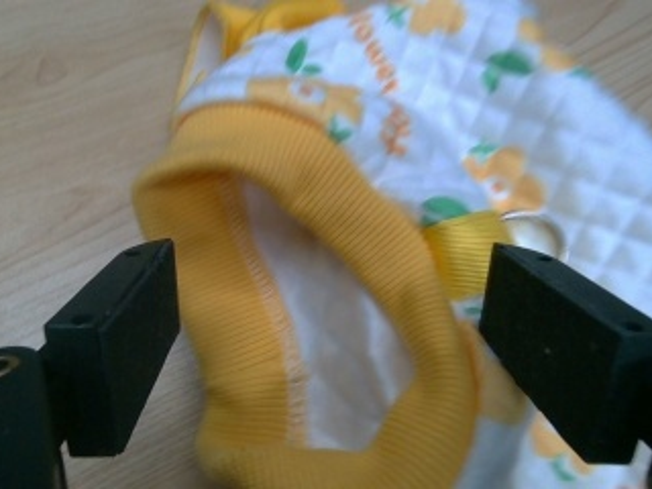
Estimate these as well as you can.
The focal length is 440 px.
**Question:** Can you tell if the spot at pixel (80, 229) is closer to the camera than the orange strap located at (465, 249)? Answer yes or no.
**Answer:** No

**Question:** Give the depth of the spot at pixel (300, 196) relative to the camera. In inches, please.
**Answer:** About 4.2 inches

**Question:** how much farther is the spot at pixel (532, 78) compared to the spot at pixel (369, 359)
In inches, please.
**Answer:** About 1.4 inches

**Question:** How far does the camera sit from the spot at pixel (357, 241) in inches?
**Answer:** About 4.2 inches

**Question:** I'd like the distance from the camera to the spot at pixel (198, 233). In inches, please.
**Answer:** About 4.1 inches

